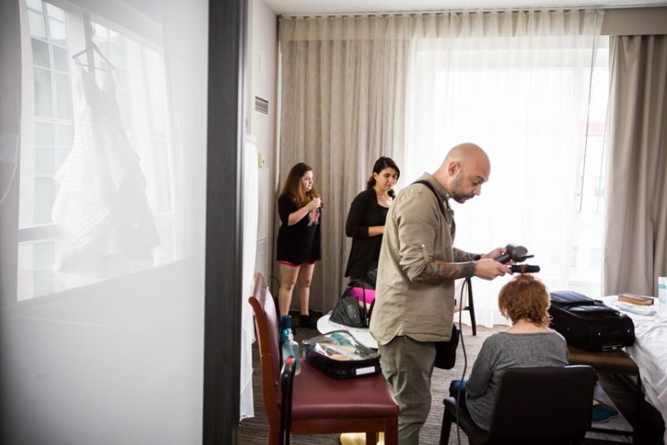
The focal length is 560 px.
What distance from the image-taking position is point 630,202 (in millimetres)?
4559

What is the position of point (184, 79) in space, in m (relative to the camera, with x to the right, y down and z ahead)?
(-0.34, -0.33, 1.25)

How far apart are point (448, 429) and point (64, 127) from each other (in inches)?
71.9

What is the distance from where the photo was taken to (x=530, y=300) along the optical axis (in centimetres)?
203

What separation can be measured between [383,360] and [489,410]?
402 millimetres

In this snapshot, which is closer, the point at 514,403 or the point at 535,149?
the point at 514,403

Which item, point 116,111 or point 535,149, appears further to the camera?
point 535,149

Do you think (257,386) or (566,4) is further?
(566,4)

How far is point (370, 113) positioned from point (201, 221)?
3.70m

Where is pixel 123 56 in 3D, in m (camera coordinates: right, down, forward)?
(-0.49, -0.39, 1.27)

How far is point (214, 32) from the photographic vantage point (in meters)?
1.22

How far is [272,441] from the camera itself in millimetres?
1764

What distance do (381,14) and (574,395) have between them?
12.1 feet

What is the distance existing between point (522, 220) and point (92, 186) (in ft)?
13.1

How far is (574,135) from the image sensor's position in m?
4.57

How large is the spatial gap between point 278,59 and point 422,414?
362cm

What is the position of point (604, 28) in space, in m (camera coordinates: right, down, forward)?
(2.12, -1.52, 4.47)

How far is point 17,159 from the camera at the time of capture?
1.33 m

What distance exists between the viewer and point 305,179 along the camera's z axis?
13.9ft

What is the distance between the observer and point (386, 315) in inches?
79.5

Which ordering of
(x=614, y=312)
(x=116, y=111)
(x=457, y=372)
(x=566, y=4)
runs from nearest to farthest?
1. (x=116, y=111)
2. (x=614, y=312)
3. (x=457, y=372)
4. (x=566, y=4)

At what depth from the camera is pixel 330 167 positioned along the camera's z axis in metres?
4.86

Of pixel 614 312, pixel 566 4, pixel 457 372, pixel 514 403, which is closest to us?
pixel 514 403
